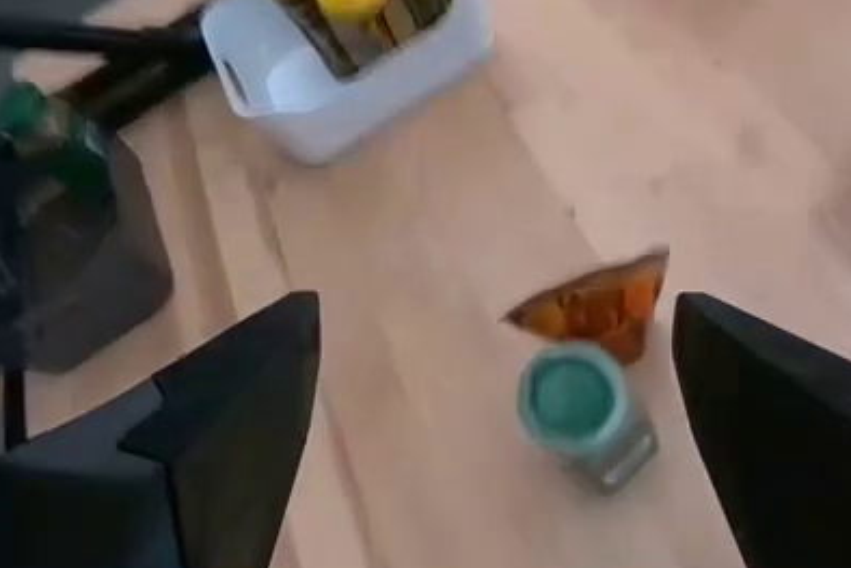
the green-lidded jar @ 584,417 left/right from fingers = 5cm to the right
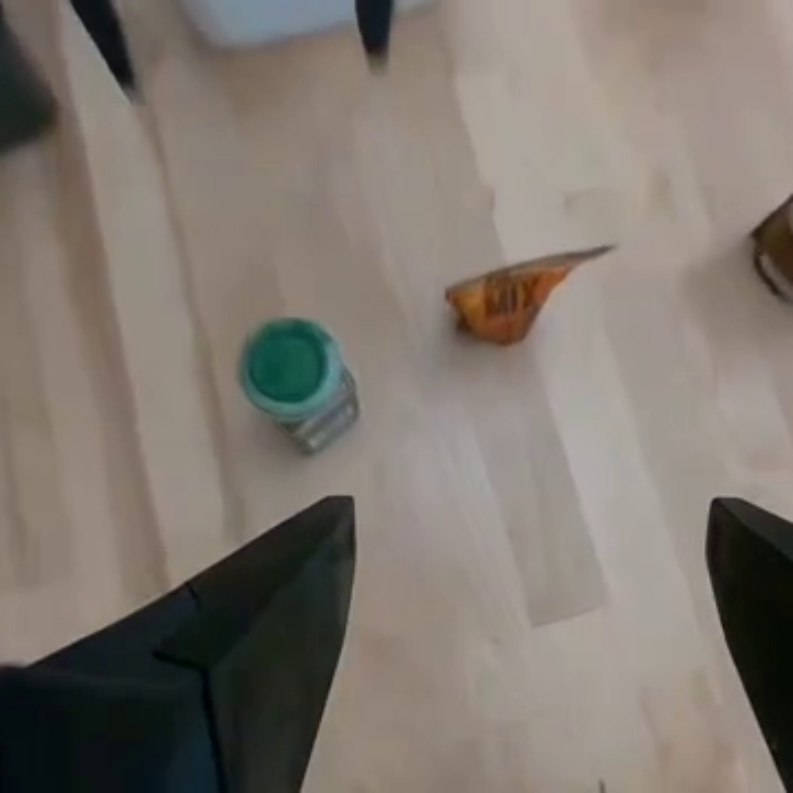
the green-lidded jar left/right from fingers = 8cm to the left
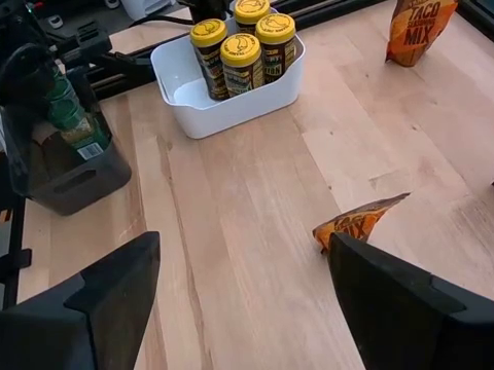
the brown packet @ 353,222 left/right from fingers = 11cm to the right
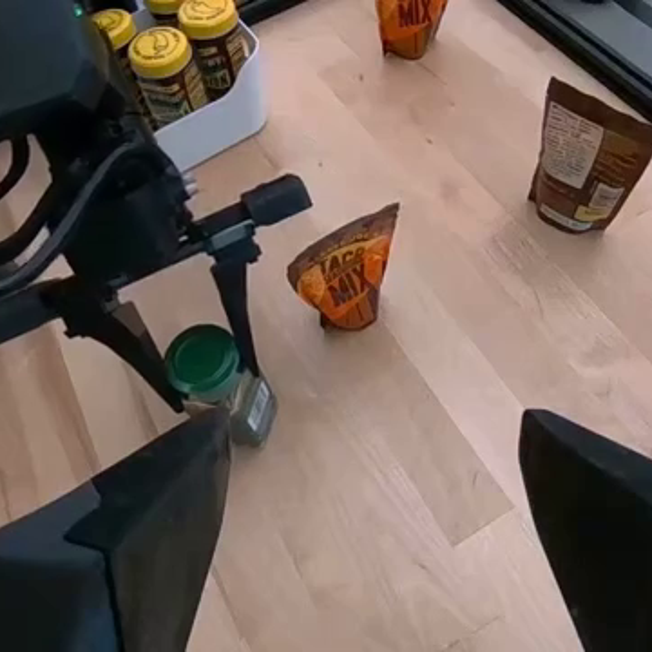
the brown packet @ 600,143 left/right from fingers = 18cm to the right
